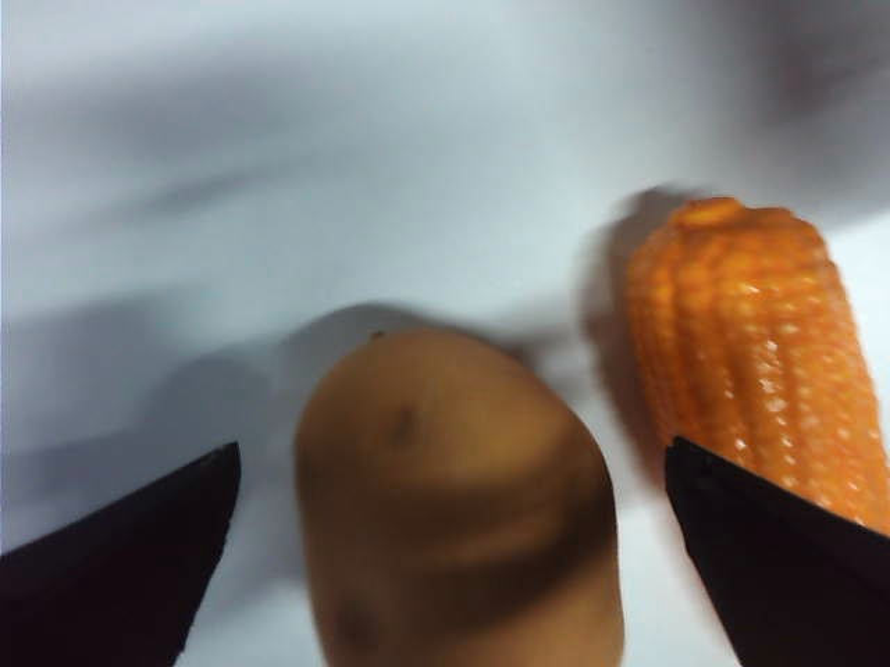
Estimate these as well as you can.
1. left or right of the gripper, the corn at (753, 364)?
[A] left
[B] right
B
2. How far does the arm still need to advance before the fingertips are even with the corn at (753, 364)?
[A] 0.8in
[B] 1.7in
A
